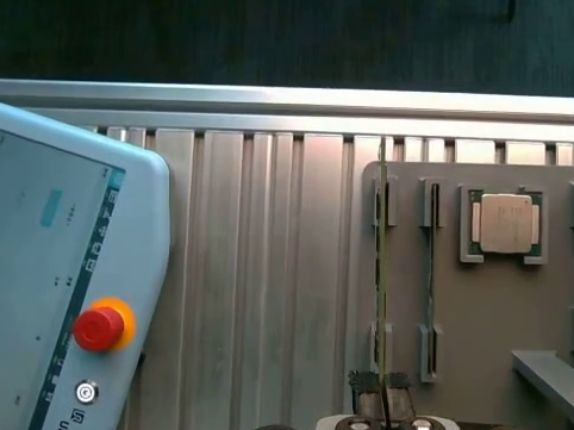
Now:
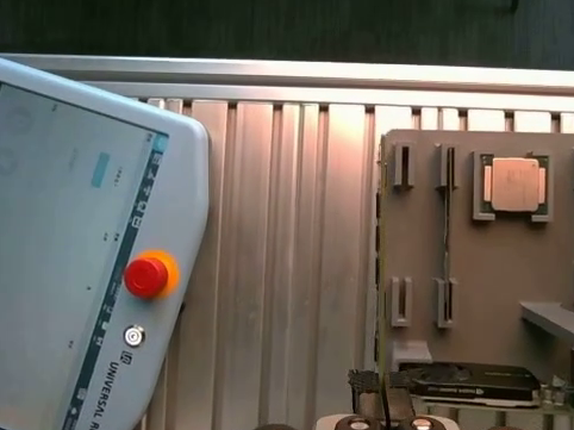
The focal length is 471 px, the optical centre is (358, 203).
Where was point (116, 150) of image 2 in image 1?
[68, 186]
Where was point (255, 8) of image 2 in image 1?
[245, 17]
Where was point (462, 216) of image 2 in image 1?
[448, 257]
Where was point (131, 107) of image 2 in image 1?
[86, 140]
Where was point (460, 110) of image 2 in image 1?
[446, 139]
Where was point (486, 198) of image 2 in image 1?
[474, 238]
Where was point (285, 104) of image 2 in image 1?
[256, 133]
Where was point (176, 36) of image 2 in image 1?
[165, 45]
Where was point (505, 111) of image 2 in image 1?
[496, 141]
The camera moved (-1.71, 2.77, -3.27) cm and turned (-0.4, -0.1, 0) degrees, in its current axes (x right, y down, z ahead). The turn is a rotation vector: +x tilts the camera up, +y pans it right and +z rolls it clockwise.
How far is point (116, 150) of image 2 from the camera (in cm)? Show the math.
Match in image 1: (68, 186)
Lens distortion: small
Without the rotation = (68, 186) rotated by (0.4, 0.1, 0) degrees = (69, 183)
Disparity in x = 69 - 116 = -47 px
Pixels from centre = 69 - 358 = -289 px
Depth = (focal length * move right - pixels from centre * move ahead) / disparity = (471 * (-1.71) - (-289) * (-3.27)) / (-47) = (-805.41 - 945.03) / (-47) = -1750.44 / (-47) = 37.2 cm
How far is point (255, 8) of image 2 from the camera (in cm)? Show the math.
Match in image 1: (245, 17)
Lens distortion: small
Without the rotation = (245, 17) rotated by (0.4, 0.1, 0) degrees = (246, 13)
Disparity in x = 246 - 255 = -9 px, too small to triangulate
Estimated depth ~ 124.9 cm
